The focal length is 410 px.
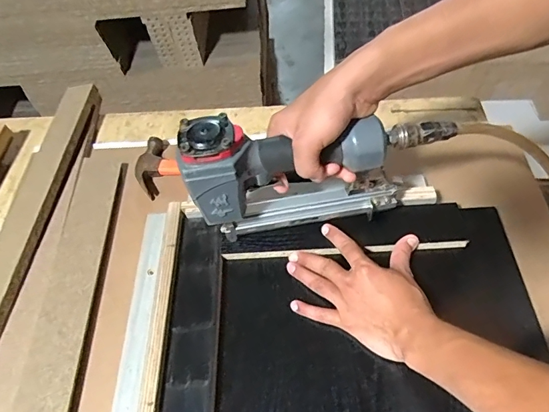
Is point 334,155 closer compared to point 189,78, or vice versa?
point 334,155

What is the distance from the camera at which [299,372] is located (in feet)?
1.409

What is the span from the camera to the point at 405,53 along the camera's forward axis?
34.3 centimetres

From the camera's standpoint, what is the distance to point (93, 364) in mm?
463

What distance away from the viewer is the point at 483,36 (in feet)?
1.099

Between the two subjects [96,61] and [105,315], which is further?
[96,61]

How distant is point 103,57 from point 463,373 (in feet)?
3.611

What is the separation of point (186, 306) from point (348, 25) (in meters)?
1.429

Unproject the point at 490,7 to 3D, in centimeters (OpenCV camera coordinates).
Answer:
(17.4, -16.0, 32.6)

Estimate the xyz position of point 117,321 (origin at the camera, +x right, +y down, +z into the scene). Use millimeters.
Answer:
(-191, 140, 494)

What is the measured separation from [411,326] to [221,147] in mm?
246

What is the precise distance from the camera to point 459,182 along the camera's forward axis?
0.556m

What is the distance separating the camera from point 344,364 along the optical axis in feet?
1.416

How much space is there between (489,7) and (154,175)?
465 mm

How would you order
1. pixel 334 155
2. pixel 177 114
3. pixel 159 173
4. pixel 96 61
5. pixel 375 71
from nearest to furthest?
pixel 375 71 → pixel 334 155 → pixel 159 173 → pixel 177 114 → pixel 96 61

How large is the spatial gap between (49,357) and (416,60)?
0.487 meters

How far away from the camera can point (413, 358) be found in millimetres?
380

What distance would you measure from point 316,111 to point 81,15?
2.899 ft

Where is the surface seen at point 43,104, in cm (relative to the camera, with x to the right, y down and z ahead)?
(-69.6, -30.7, 122.5)

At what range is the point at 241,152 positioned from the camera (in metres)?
0.371

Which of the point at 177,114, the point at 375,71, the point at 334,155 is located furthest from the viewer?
the point at 177,114

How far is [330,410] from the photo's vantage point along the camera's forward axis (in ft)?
1.338

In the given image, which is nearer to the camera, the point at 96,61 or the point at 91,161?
the point at 91,161
